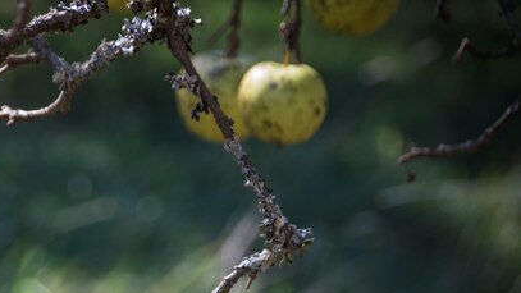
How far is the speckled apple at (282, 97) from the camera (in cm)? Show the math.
Edges: (237, 102), (327, 102)
Actual span ≈ 5.4 cm
Apparent span = 327 − 237 = 90 px
Focal length ≈ 2660 px
Depth = focal length × actual span ÷ apparent span = 2660 × 5.4 ÷ 90 = 159.6 cm
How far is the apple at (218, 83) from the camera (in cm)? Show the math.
Edges: (215, 51), (215, 143)
Actual span ≈ 5.6 cm
Apparent span = 143 − 51 = 92 px
Depth = focal length × actual span ÷ apparent span = 2660 × 5.6 ÷ 92 = 161.9 cm
